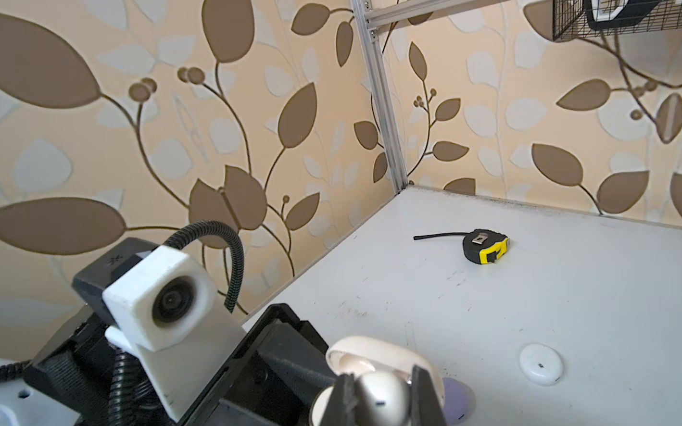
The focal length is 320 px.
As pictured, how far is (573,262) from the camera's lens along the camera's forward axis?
50.8 cm

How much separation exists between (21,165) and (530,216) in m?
0.849

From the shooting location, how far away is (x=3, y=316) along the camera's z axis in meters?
0.500

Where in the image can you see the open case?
[377, 356]

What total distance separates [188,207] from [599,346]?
676 millimetres

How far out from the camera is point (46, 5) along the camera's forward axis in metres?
0.469

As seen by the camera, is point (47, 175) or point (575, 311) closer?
point (575, 311)

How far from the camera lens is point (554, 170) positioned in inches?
24.84

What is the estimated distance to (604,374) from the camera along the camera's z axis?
356mm

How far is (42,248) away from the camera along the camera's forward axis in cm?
51.1

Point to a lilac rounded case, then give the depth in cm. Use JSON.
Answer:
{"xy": [459, 402], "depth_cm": 38.7}

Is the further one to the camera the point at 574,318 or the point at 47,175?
the point at 47,175

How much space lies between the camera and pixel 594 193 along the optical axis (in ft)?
1.941

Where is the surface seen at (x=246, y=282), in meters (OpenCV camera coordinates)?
(-0.200, 0.140, 0.729)

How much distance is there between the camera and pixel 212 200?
0.652 meters

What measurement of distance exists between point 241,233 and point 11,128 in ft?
1.153

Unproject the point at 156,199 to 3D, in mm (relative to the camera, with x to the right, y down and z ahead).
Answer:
(-311, -22, 590)

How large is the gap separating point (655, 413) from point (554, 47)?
20.82 inches

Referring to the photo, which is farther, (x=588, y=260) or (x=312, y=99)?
(x=312, y=99)
